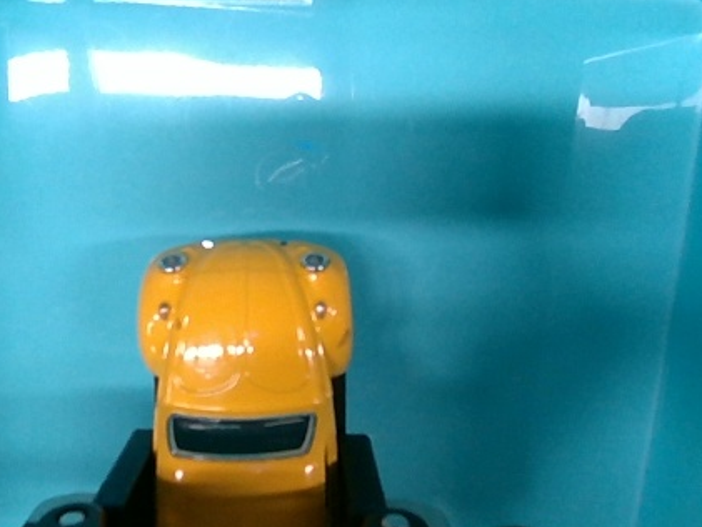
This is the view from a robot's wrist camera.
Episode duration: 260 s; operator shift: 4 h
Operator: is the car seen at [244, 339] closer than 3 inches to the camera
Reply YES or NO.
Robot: NO
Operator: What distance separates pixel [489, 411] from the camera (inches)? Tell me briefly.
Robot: In this image, the depth of pixel [489, 411] is roughly 7.6 inches.
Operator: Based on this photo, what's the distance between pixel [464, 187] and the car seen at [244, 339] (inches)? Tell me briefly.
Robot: A string stretched from pixel [464, 187] to the car seen at [244, 339] would measure 3.1 inches.
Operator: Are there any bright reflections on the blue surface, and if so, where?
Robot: Yes, near the top
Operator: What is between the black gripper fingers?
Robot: A yellow-orange toy car
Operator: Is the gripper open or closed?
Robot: The gripper's fingers are apart, with one on each side of the object between them.
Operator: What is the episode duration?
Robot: 260 s
